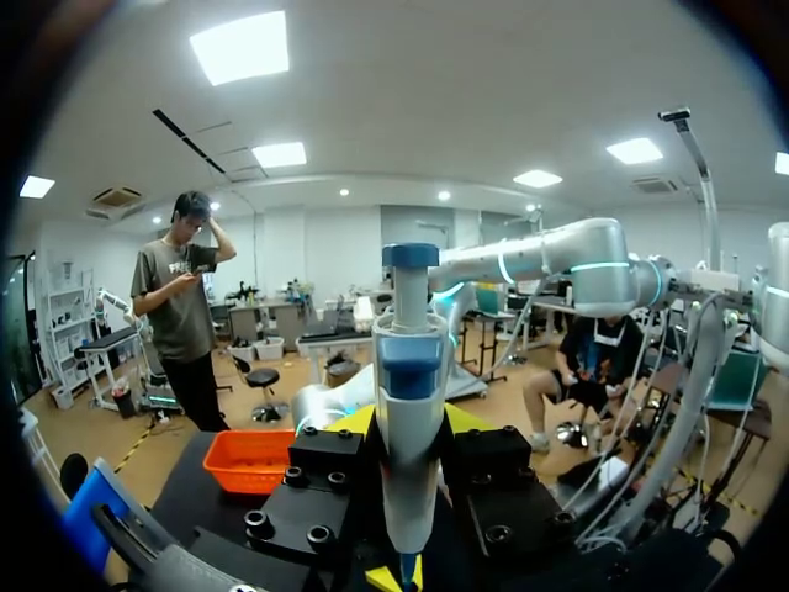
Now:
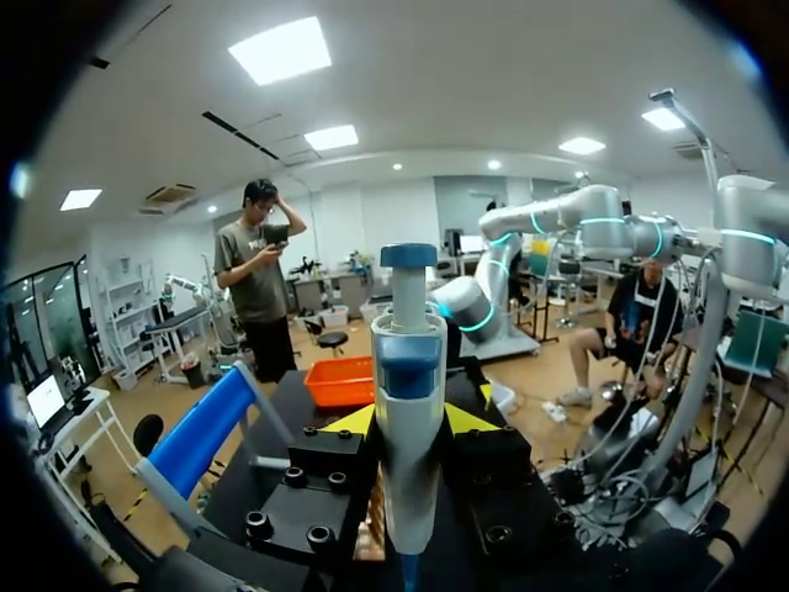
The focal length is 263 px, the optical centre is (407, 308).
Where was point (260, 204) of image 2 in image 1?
[188, 220]
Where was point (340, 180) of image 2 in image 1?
[286, 202]
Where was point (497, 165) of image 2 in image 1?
[447, 196]
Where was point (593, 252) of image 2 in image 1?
[589, 308]
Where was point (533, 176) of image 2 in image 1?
[482, 209]
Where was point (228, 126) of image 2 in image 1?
[177, 129]
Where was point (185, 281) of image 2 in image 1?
[116, 299]
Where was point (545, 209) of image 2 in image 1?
[522, 248]
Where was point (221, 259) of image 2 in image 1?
[138, 281]
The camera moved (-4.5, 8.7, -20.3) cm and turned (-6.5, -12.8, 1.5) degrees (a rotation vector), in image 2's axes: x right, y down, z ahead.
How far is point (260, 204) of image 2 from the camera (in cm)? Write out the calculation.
Match in image 1: (188, 220)
Lens distortion: too large to triangulate
Depth by eye: about 123.5 cm
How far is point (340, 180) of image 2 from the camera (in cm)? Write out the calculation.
Match in image 1: (286, 202)
Lens distortion: too large to triangulate
Depth by eye: about 451.8 cm
